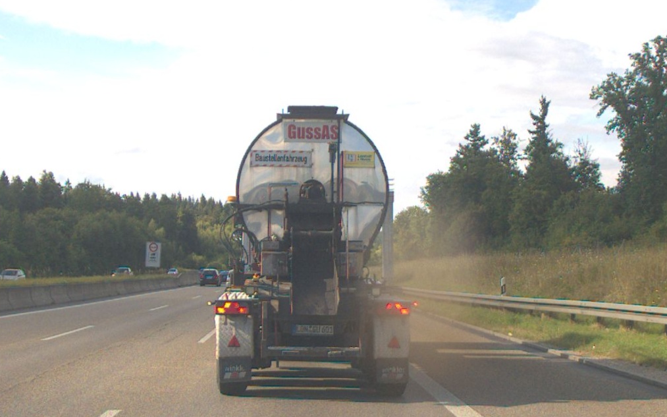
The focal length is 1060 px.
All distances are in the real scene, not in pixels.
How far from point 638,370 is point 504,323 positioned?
1237 centimetres

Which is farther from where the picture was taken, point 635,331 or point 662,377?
point 635,331

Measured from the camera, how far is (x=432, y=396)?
43.3ft

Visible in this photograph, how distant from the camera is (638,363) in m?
18.6

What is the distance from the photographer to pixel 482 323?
3107cm

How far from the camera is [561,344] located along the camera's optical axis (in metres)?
22.9

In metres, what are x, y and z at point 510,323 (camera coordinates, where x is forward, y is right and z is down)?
(28.89, 4.81, 2.97)

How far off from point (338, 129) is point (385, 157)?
71 cm

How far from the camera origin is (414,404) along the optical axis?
12.6 meters

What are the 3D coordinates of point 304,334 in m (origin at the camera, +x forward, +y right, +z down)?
(13.00, -0.35, 1.47)

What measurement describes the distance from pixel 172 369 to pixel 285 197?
4303 millimetres

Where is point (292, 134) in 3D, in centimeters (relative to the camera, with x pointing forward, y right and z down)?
(1384, -54, -91)

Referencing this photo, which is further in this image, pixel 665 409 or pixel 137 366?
pixel 137 366

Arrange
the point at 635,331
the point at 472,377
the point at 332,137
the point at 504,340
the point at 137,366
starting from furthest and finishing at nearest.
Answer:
the point at 504,340 → the point at 635,331 → the point at 137,366 → the point at 472,377 → the point at 332,137

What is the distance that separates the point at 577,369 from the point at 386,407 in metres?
6.08

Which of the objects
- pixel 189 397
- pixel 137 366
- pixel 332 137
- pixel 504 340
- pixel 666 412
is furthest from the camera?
pixel 504 340

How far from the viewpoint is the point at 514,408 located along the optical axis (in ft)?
39.4

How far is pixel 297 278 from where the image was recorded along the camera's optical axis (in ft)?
43.8

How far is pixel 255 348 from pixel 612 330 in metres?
12.6

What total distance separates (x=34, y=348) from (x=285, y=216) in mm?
8927

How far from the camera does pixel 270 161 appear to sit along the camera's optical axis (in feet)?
45.2

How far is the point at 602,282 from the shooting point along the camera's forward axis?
120ft

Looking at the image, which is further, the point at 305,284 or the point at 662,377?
the point at 662,377
